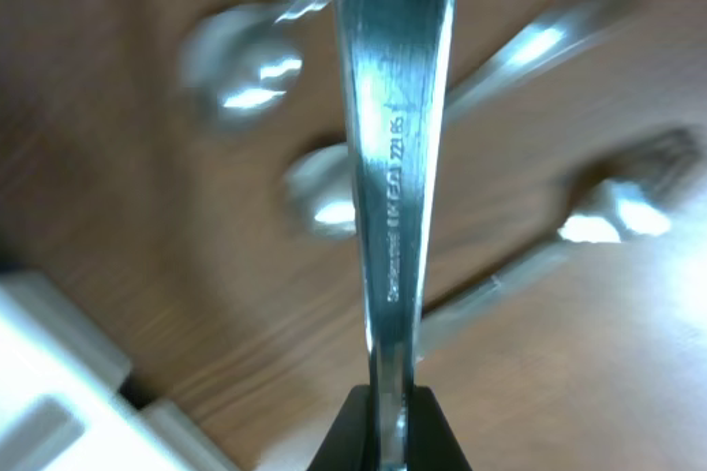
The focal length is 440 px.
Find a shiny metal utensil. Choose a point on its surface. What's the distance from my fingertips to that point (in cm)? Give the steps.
Where the fingertips would meet: at (386, 406), depth ~ 9.5 cm
Shiny metal utensil: at (242, 62), depth ~ 20.5 cm
Ahead = object depth - fingertip depth = 20.5 - 9.5 = 11.0 cm
Right of the fingertips ~ -6.7 cm
Down from the fingertips ~ -11.9 cm
Straight-line distance = sqrt(ahead**2 + right**2 + down**2) = sqrt(11.0**2 + (-6.7)**2 + (-11.9)**2) = 17.5 cm
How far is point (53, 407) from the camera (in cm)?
27.3
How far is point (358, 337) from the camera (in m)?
0.244
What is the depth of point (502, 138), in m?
0.206
